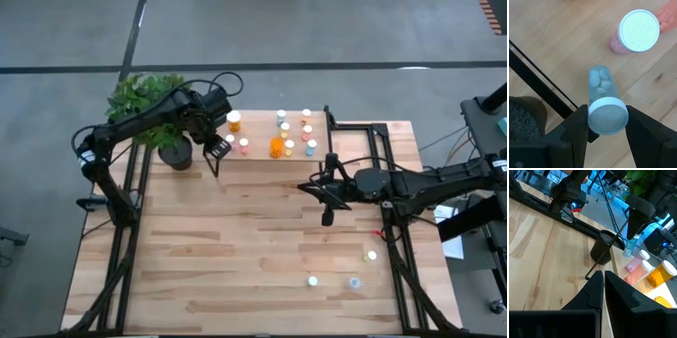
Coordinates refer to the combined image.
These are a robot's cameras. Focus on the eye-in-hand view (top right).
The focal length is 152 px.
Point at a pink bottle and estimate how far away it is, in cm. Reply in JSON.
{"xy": [640, 30], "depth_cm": 9.4}
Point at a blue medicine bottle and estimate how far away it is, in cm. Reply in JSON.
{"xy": [601, 86], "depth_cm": 11.4}
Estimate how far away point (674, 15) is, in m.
0.112
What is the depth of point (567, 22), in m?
0.150
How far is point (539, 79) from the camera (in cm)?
12.3
